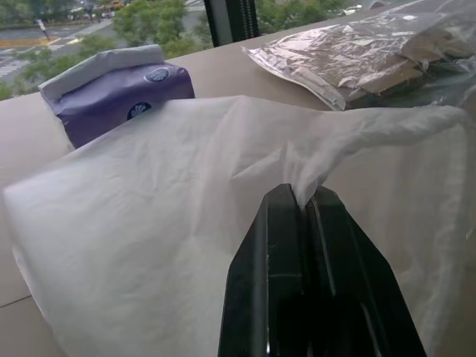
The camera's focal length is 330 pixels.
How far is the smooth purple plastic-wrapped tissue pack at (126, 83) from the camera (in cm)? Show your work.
True size ≈ 11.7 cm
Opposite edges: (55, 114), (172, 64)
Size in pixels = sqrt((172 - 55)^2 + (114 - 64)^2) = 127 px
Depth = focal length * true size / size in pixels = 330 * 11.7 / 127 = 30.4 cm
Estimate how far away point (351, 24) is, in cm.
43.8
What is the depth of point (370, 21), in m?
0.441
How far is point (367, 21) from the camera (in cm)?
43.9
